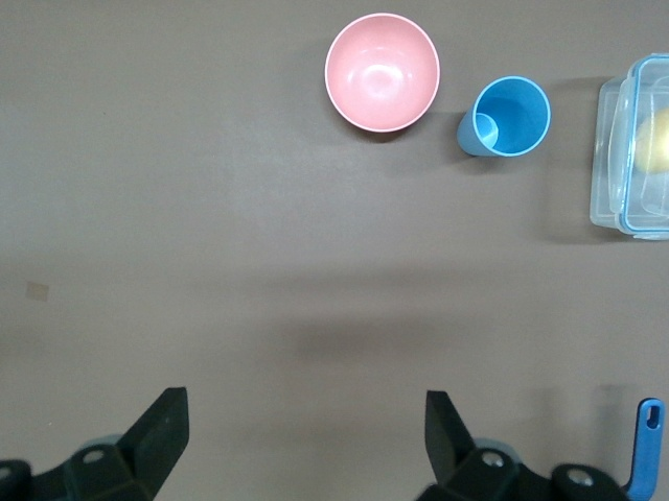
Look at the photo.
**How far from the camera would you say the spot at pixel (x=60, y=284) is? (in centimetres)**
55.2 cm

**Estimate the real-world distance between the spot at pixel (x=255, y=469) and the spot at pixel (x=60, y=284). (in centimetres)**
37.8 cm

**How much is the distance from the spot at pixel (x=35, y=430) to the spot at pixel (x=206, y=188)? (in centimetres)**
42.9 cm

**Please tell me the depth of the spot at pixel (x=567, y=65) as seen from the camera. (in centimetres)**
52.0 cm

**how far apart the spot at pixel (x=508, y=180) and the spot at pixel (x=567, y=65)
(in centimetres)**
16.4 cm

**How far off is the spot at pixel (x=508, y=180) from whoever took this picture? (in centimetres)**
53.6 cm

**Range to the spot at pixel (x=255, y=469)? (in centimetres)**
58.0 cm

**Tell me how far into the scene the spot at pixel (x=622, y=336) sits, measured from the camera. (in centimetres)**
55.8 cm

